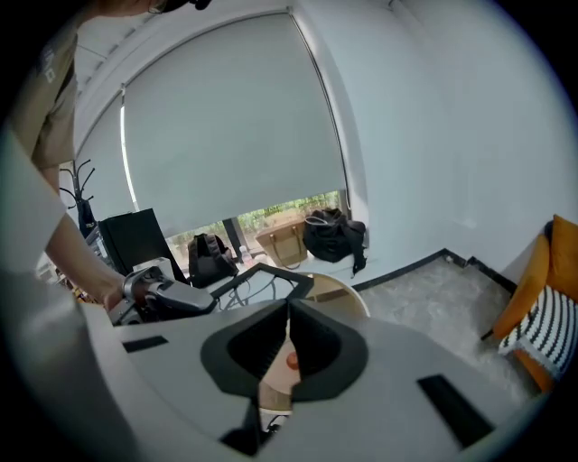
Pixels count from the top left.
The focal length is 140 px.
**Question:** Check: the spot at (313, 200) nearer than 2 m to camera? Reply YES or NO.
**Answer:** YES

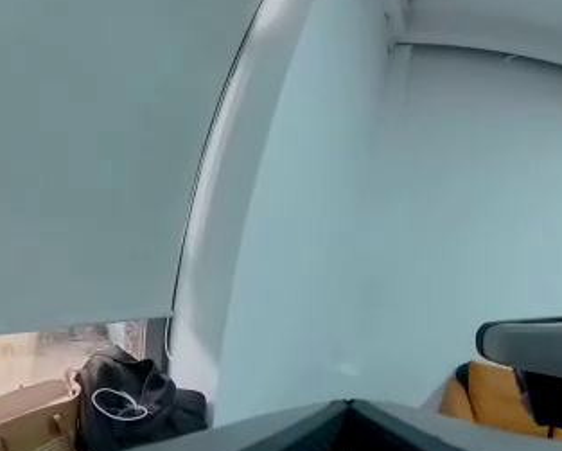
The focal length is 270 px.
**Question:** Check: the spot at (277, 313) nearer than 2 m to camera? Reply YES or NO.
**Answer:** YES

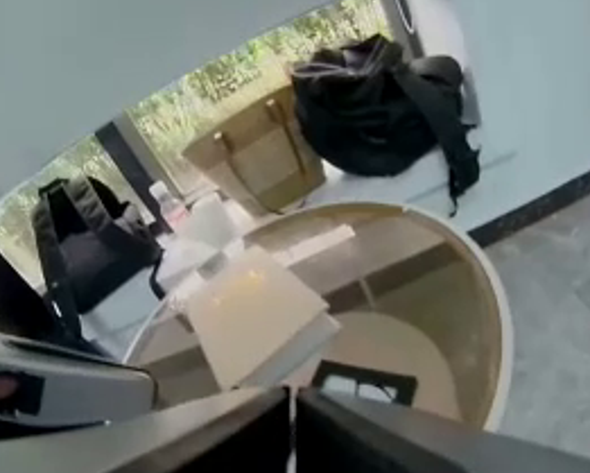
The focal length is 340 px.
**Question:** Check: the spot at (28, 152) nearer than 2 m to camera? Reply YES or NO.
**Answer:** YES

